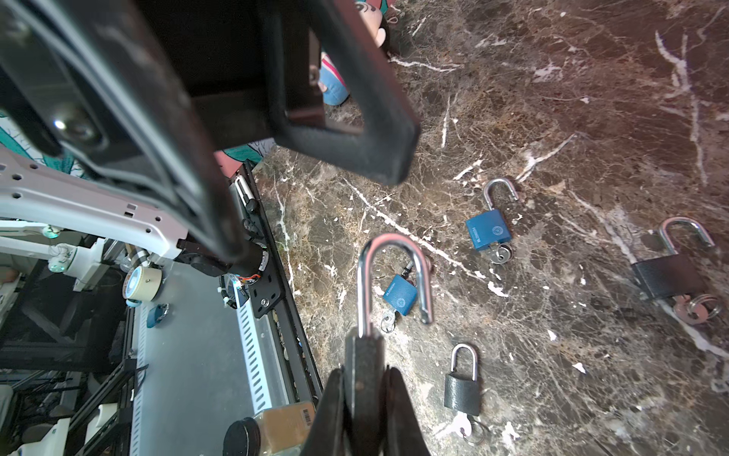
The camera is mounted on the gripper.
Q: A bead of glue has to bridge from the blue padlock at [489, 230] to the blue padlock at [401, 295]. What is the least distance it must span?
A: approximately 80mm
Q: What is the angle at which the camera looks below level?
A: approximately 51°
